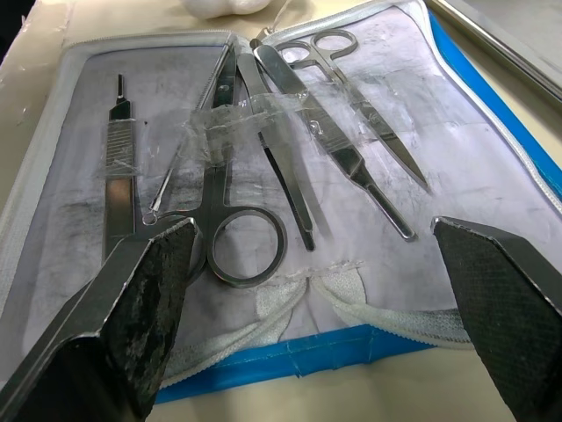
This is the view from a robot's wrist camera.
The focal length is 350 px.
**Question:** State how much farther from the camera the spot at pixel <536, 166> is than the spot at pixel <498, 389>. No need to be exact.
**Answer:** 39 mm

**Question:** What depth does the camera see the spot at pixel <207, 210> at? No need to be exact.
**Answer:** 108 mm

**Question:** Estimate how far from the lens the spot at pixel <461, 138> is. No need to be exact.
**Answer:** 123 mm

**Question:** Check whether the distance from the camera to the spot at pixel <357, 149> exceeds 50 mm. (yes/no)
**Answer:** yes

